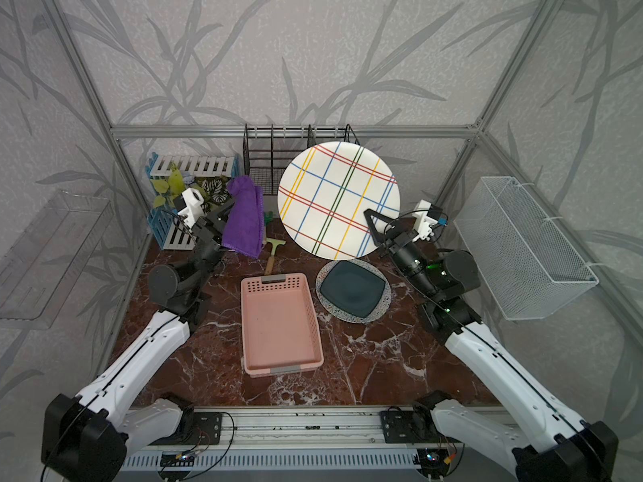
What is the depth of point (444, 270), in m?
0.492
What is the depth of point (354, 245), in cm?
60.7
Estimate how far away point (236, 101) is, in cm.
91.0
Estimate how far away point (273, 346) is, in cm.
88.3
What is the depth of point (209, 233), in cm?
50.0
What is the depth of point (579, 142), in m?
0.673
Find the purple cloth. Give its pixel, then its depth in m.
(243, 229), 0.510 m
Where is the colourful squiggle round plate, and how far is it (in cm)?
(349, 291), 97.5 cm
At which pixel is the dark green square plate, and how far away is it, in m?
(352, 288), 0.978 m
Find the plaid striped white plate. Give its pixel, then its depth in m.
(327, 190), 0.624 m
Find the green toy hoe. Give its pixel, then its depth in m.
(271, 260), 1.064 m
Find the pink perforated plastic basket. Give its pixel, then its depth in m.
(281, 334), 0.897 m
